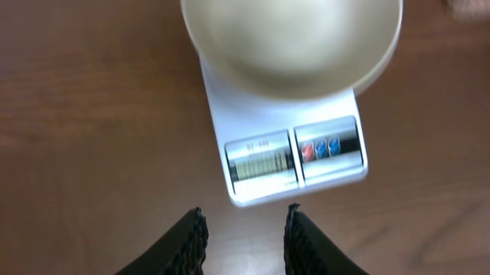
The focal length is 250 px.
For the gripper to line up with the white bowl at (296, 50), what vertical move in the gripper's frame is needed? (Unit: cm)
up by 4.3
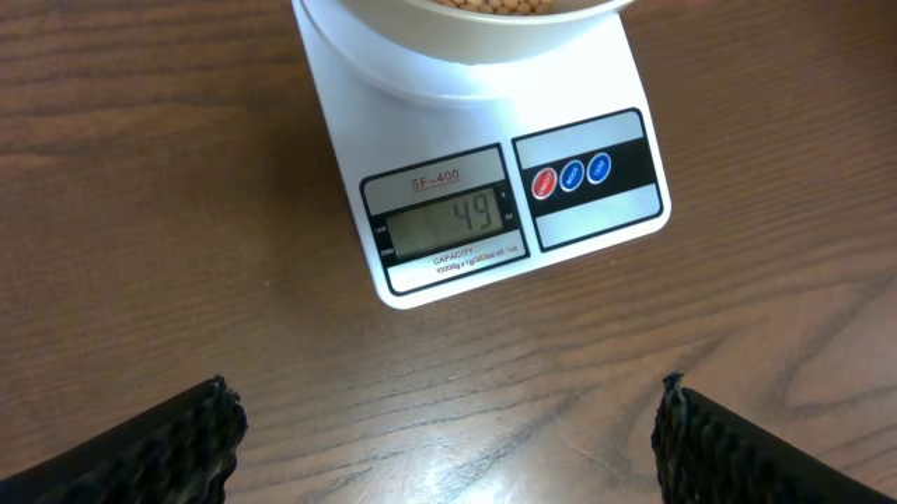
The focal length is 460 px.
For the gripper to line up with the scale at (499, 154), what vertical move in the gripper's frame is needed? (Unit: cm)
up by 2.0
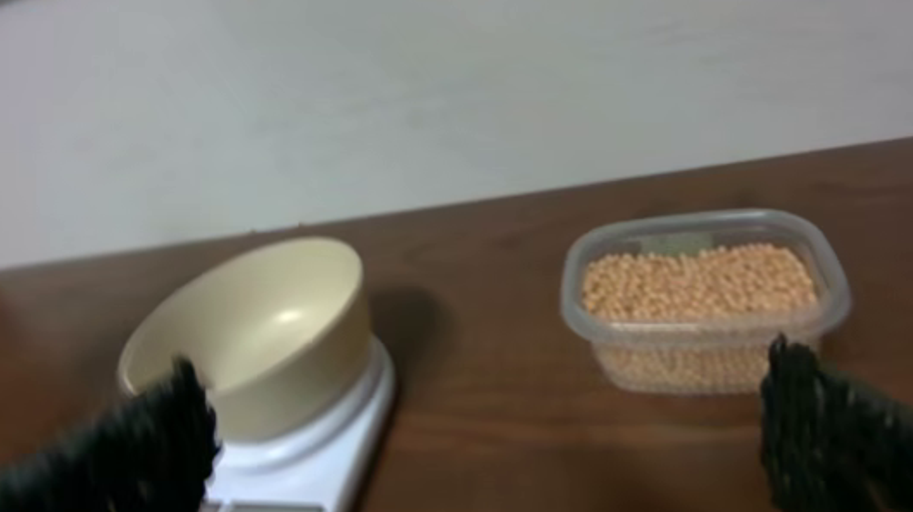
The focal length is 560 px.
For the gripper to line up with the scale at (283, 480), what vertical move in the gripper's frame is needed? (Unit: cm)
down by 22.9
